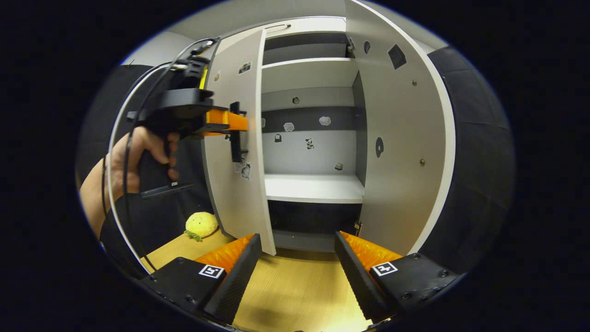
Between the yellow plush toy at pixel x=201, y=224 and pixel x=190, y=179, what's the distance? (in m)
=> 0.383 m
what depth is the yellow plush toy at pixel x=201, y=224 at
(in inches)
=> 19.0 in
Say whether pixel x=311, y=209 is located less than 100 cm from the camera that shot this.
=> yes
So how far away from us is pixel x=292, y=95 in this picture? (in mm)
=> 558 mm
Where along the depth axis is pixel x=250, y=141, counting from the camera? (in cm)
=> 23.5 cm
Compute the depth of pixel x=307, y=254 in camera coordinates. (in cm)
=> 47.4 cm
